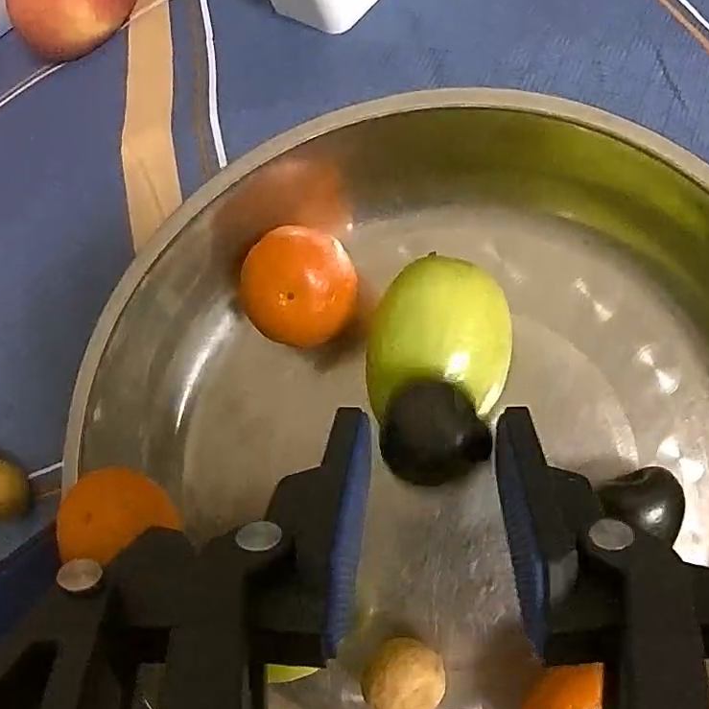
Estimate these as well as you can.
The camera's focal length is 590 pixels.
Width-wise, the orange seen at column 298, row 284 comes in at 3.7 centimeters.
The breadth of the small dark fruit seen at column 437, row 439 is about 2.4 centimeters.
Between the steel bowl and the small round brown-green fruit seen at column 406, row 673, the more distant from the lens is the steel bowl.
Given the green oval fruit seen at column 442, row 319 and the small dark fruit seen at column 437, row 439, the farther one from the lens is the green oval fruit.
